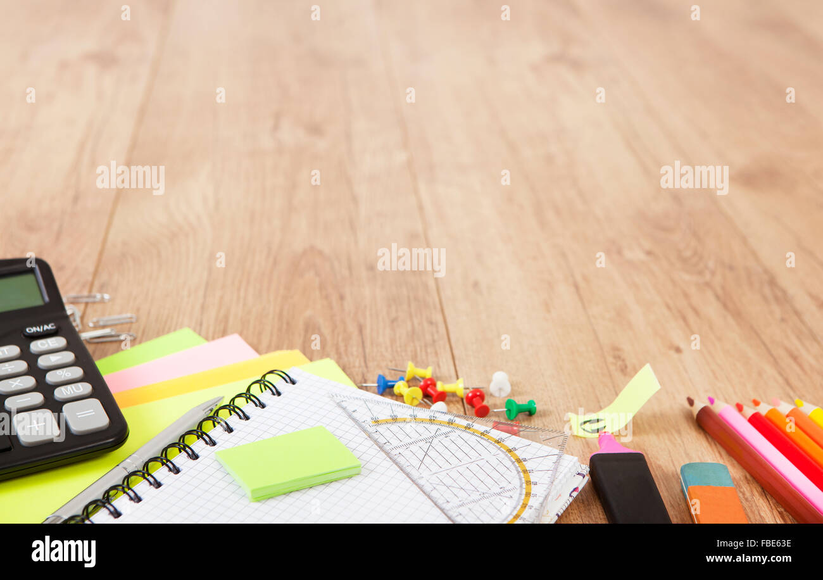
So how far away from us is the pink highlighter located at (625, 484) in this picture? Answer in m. ~0.404 meters
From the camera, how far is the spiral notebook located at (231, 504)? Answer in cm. ~37.3 centimeters
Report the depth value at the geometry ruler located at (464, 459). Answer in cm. ~39.6 centimeters
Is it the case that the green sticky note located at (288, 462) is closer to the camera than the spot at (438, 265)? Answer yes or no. Yes
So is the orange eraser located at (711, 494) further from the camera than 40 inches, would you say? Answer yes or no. No
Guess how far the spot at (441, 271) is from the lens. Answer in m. ~0.573 meters
